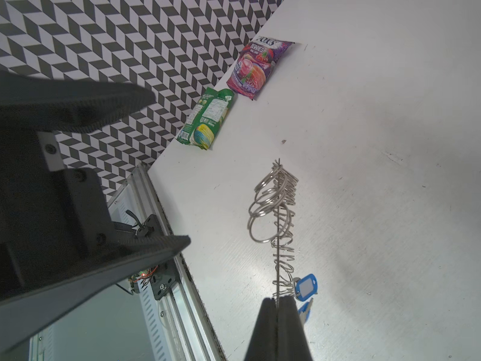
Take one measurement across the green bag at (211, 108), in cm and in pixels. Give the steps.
Physical span ≈ 16.3 cm
Edge pixels: (190, 144), (224, 89)
Apparent span = √((224 − 190)² + (144 − 89)²) = 65 px
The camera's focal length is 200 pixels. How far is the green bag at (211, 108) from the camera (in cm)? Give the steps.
Distance from the camera = focal length × physical span / apparent span = 200 × 16.3 / 65 = 50.2 cm
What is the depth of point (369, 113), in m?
0.348
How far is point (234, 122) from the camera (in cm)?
49.2
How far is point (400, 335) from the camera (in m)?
0.246
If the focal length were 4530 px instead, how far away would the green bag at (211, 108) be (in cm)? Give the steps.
Distance from the camera = focal length × physical span / apparent span = 4530 × 16.3 / 65 = 1136.0 cm
